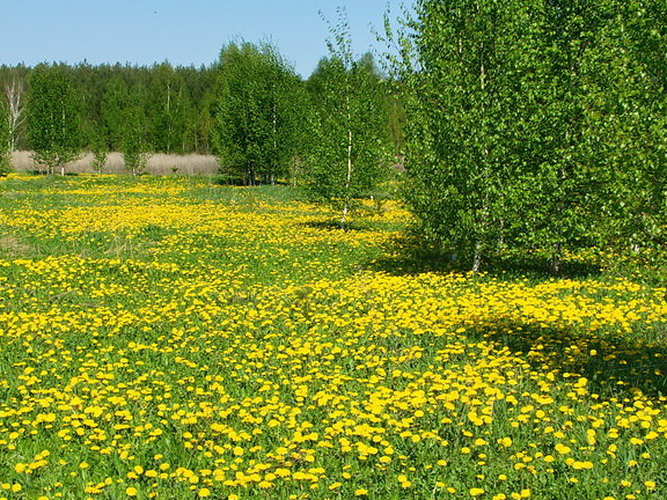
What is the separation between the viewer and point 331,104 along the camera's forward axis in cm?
3062

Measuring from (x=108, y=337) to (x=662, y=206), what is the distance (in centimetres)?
877

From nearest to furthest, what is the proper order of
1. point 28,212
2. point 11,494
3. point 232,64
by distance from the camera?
point 11,494 < point 28,212 < point 232,64

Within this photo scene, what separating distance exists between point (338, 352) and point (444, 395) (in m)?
2.56

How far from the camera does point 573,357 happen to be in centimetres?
1101

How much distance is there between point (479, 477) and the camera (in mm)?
7104

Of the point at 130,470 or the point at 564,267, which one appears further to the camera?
the point at 564,267

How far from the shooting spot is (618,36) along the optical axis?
48.8 ft

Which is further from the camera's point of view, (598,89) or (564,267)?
(564,267)

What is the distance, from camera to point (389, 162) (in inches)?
957

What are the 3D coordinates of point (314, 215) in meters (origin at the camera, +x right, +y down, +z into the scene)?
(-0.86, -1.57, 34.03)

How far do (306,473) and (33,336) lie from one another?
719 centimetres

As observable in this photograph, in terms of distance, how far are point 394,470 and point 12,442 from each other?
405cm

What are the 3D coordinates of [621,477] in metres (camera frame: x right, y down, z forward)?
(2.72, 2.15, 7.02)

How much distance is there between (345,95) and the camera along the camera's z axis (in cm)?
3016

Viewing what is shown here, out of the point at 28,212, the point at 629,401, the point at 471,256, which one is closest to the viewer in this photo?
the point at 629,401

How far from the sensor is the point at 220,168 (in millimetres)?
60263

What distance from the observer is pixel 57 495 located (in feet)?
22.2

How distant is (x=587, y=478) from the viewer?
6.98 m

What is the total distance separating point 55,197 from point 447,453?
121 feet

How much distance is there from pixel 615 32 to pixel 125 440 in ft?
39.3

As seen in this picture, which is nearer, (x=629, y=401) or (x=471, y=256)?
(x=629, y=401)

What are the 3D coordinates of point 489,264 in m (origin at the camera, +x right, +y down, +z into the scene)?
(4.15, 0.38, 19.76)
